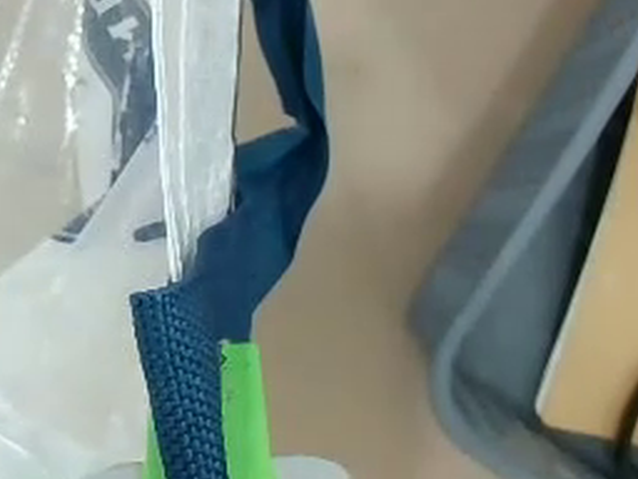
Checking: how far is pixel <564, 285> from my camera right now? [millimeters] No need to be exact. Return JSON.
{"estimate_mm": 378}

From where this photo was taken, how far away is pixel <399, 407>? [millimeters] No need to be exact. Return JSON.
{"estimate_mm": 384}

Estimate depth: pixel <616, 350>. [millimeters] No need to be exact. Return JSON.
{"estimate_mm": 377}

